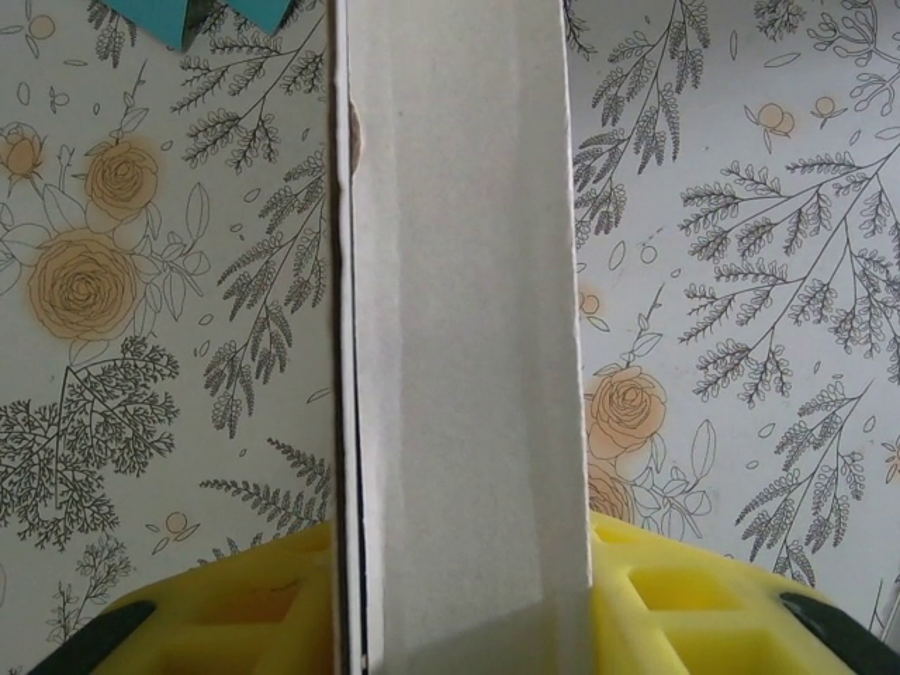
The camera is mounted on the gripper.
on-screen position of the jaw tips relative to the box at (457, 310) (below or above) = below
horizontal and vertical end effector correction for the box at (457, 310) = 1 millimetre to the left; 48 millimetres up
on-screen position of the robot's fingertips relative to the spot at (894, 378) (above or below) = below
